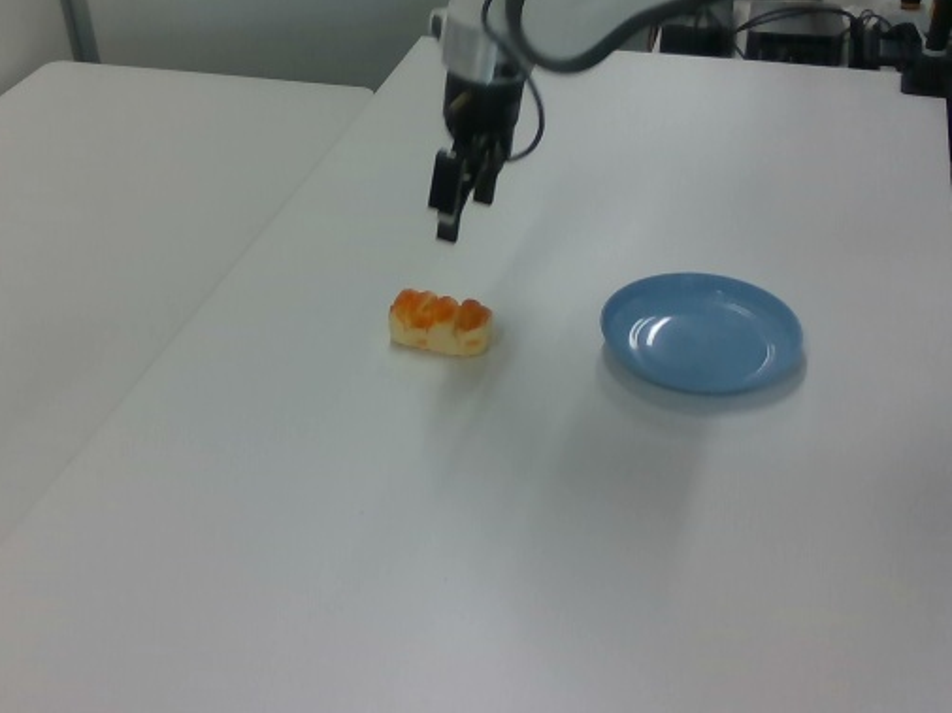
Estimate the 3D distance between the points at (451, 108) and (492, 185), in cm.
13.7
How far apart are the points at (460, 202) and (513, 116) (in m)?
0.10
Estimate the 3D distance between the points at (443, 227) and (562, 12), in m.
0.29
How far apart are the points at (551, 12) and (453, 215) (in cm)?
26.9
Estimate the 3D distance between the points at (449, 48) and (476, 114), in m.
0.07
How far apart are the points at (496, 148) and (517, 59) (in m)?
0.12
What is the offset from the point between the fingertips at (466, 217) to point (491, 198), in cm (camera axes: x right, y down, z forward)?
2.9, -2.3, 2.5
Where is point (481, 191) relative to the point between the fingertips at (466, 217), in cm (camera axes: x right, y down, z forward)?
1.9, -3.1, 2.6
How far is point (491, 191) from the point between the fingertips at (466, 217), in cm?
4.6
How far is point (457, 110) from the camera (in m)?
1.09
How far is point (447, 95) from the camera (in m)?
1.10
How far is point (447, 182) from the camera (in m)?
1.09
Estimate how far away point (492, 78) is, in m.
1.05
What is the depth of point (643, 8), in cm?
89.0
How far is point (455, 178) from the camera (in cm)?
109.0
